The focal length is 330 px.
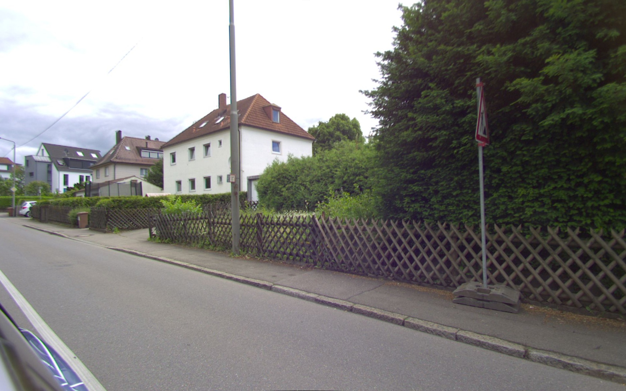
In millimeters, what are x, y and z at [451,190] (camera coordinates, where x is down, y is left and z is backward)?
(-55, -2254, -5103)

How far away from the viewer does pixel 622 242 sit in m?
3.79

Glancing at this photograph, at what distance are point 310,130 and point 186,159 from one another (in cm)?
2548

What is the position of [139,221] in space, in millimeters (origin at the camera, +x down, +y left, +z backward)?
(1345, 8729, -16825)

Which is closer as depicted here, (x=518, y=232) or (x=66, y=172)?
(x=518, y=232)

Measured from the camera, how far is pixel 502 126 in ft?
14.9

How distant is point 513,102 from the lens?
4.58 metres

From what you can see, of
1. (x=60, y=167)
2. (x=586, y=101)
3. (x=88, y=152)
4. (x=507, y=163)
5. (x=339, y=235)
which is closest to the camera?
(x=586, y=101)

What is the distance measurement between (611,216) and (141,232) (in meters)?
16.3

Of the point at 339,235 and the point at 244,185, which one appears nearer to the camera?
the point at 339,235

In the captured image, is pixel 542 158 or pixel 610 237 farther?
pixel 542 158

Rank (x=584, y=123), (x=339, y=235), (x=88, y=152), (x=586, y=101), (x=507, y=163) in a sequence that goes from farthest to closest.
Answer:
(x=88, y=152) > (x=339, y=235) > (x=507, y=163) > (x=584, y=123) > (x=586, y=101)

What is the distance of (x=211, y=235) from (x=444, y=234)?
6.80 metres

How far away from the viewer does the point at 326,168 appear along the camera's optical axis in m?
12.1

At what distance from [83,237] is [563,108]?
17.4m

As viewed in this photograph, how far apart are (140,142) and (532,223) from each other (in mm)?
54572

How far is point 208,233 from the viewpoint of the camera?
10272 mm

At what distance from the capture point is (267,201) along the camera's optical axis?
14.0 m

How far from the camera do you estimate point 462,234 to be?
16.0 feet

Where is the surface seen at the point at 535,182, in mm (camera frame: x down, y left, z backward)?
(-159, -3133, -4479)

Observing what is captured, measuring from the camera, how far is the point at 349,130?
5217cm

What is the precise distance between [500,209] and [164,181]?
33.9 metres

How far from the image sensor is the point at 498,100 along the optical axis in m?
4.49
